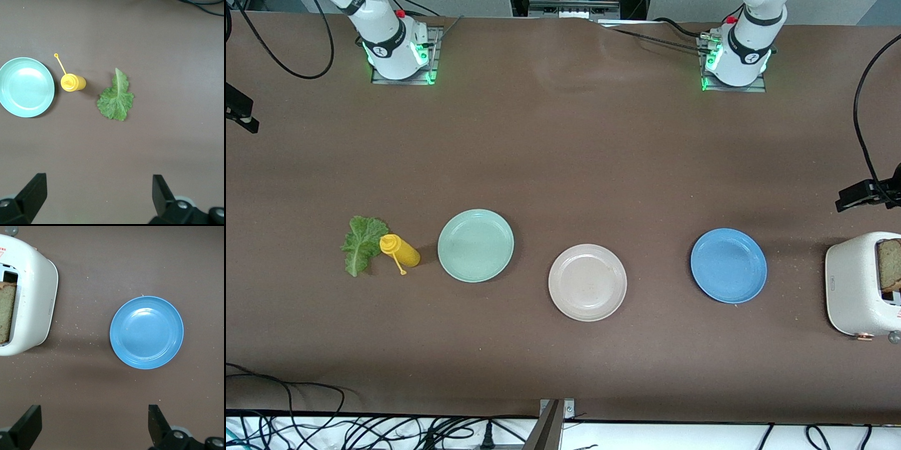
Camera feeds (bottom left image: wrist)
how far r the fingers from the blue plate at <146, 332>
[metres]
It's 0.366 metres.
how far r the fingers from the toaster at <32, 282>
[metres]
It's 0.265 metres.
